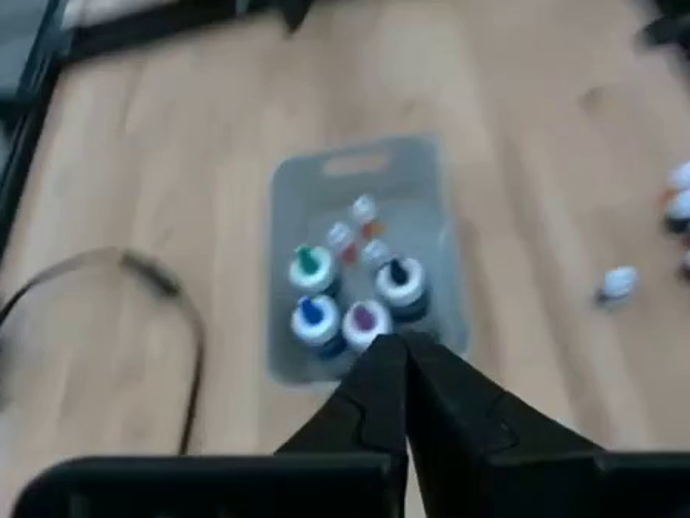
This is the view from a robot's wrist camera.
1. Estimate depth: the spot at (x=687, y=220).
39.7 cm.
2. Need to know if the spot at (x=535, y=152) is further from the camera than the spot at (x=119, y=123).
No.
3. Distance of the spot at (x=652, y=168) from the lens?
42.6 cm.
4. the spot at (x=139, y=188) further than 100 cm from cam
No.
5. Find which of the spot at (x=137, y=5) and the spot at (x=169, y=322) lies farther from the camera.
The spot at (x=137, y=5).
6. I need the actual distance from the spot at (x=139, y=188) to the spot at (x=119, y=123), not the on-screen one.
11.9 cm.
